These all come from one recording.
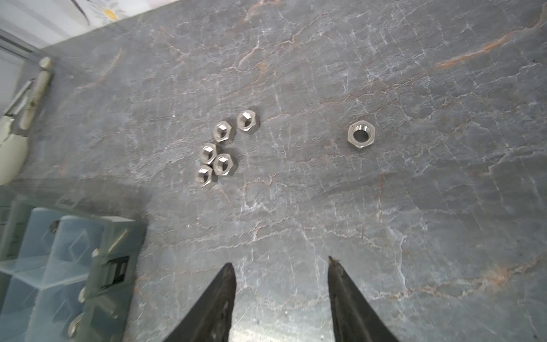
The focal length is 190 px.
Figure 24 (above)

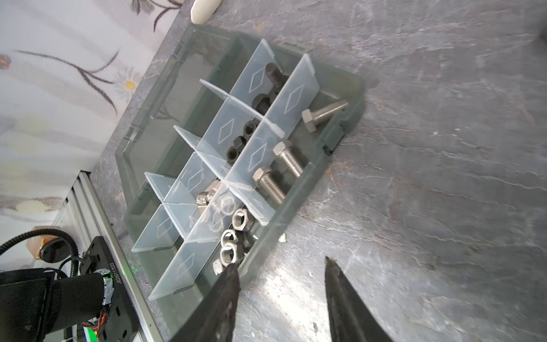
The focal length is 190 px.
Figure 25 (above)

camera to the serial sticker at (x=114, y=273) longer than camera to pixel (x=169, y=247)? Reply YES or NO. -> YES.
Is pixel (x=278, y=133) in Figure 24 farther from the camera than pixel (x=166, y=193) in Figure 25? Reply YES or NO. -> NO.
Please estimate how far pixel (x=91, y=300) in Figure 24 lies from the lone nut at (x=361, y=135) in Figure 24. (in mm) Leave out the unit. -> 317
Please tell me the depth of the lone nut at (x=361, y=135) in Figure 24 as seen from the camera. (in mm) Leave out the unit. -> 186
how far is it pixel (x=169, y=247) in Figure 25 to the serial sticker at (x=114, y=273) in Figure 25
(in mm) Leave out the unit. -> 138
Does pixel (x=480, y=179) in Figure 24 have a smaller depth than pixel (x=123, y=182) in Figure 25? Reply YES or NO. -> YES.
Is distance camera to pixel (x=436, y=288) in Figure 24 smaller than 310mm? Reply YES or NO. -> YES.
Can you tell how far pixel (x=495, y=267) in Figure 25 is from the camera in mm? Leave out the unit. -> 141
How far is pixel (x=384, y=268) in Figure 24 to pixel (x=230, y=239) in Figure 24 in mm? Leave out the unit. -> 151
